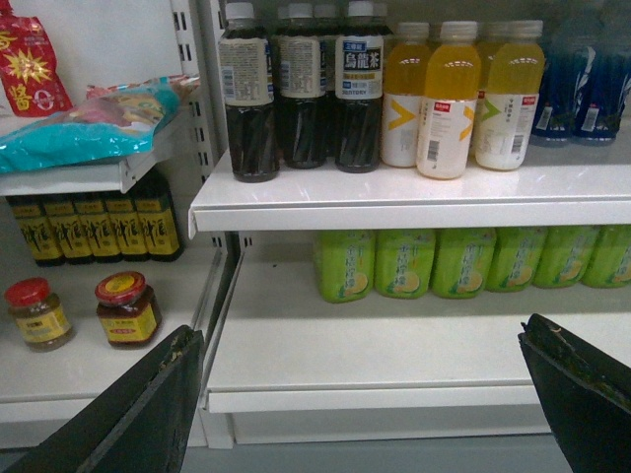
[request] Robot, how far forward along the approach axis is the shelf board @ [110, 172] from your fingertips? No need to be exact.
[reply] 34 cm.
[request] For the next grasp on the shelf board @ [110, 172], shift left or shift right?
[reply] Left.
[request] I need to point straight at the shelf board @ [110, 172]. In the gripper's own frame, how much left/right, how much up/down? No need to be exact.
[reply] 24 cm left, then 9 cm down.
